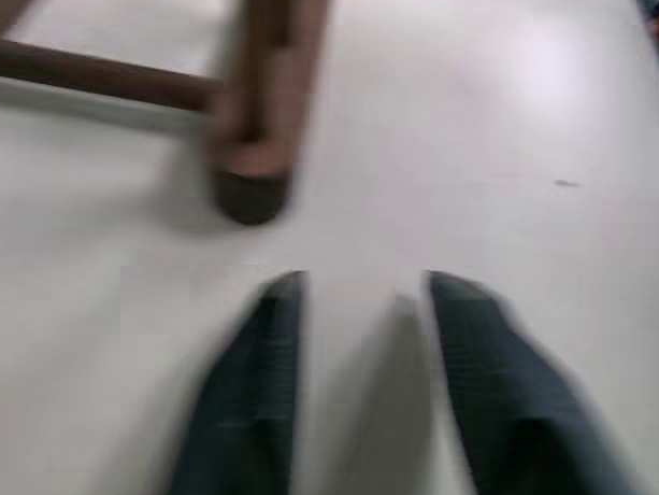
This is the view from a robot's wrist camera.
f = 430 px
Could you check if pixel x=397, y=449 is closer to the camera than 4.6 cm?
no
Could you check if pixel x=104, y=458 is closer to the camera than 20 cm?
yes
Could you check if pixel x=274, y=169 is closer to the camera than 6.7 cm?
no
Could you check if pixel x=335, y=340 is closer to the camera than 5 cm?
no
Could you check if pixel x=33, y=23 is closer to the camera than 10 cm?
no
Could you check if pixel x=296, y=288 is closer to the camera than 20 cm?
yes
